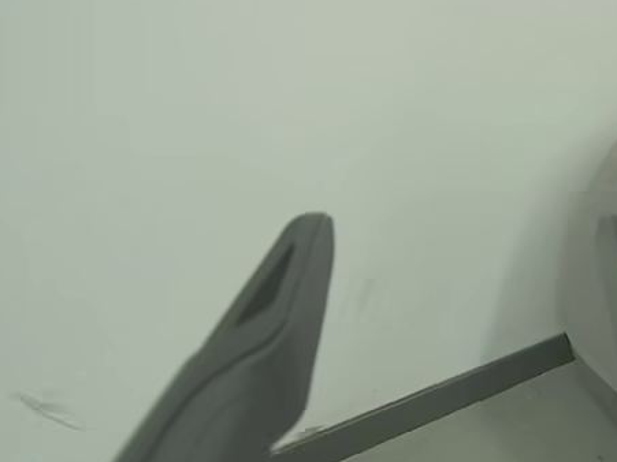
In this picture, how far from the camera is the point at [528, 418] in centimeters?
72.0 cm
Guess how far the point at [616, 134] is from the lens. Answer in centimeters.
62.0 cm
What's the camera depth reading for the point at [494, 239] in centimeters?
64.1 cm
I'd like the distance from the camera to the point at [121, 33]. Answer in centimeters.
45.8 cm
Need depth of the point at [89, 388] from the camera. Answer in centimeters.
58.6 cm
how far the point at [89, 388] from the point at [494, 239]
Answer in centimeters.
36.0 cm
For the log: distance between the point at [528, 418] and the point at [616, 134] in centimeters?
32.1 cm
